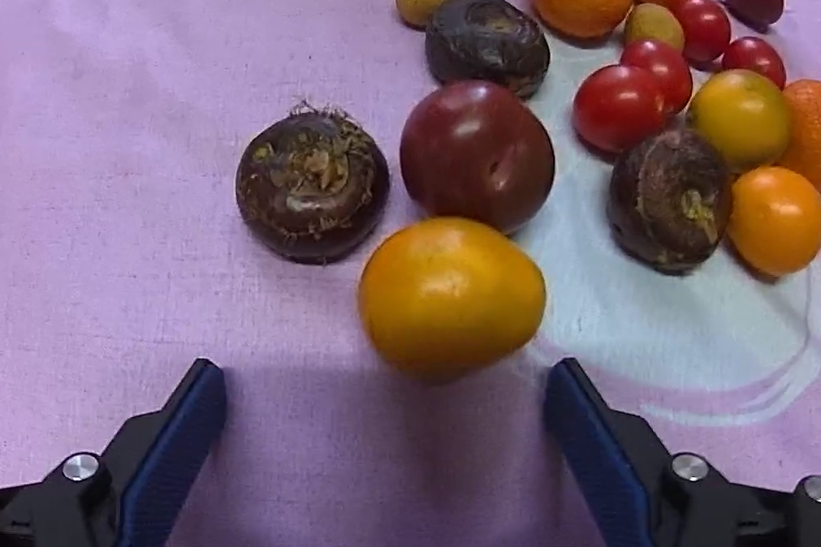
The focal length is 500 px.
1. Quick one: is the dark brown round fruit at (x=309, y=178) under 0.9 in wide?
no
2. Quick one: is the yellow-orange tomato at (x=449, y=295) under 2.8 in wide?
yes
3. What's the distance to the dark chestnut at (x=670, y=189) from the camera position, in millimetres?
About 123 mm.
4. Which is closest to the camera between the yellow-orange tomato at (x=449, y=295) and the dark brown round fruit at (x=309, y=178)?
Pretty sure it's the yellow-orange tomato.
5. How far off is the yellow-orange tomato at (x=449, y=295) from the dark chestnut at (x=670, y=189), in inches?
It comes to 3.0 in.
